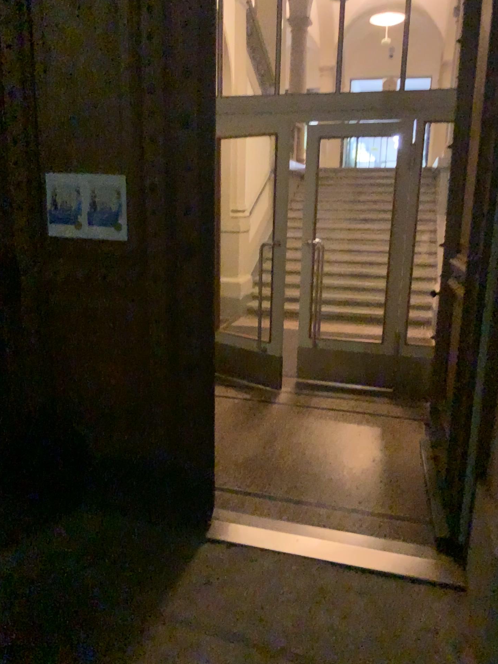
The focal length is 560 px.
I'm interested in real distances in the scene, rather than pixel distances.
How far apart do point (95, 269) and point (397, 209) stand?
273 centimetres

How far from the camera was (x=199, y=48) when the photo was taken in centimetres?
233

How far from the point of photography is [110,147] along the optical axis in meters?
2.54

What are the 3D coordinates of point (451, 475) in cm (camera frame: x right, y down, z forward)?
(94, 66, 259)

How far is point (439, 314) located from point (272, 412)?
166 cm

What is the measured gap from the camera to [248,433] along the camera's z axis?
3.92 meters

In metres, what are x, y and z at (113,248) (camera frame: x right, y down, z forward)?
(-0.65, -0.40, 2.65)

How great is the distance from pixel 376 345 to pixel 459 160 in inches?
82.2

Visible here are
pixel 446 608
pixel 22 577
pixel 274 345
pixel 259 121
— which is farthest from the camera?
pixel 274 345

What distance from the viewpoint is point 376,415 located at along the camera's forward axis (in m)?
4.33

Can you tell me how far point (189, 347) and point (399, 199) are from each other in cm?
261

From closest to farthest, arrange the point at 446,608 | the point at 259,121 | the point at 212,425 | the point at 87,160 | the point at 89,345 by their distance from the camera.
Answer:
the point at 446,608
the point at 87,160
the point at 89,345
the point at 212,425
the point at 259,121

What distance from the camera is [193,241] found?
2502 millimetres

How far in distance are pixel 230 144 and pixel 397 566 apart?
3545mm

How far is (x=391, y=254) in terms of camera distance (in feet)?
15.0

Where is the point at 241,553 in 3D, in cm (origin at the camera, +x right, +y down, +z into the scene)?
(-4, 102, 257)

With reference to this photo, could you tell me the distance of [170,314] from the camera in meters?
2.61

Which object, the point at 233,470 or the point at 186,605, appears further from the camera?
the point at 233,470

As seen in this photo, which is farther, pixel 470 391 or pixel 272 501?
pixel 272 501

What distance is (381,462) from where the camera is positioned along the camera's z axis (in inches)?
139

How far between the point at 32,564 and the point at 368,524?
1606 mm

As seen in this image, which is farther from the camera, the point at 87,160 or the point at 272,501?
the point at 272,501

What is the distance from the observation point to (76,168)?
262 centimetres
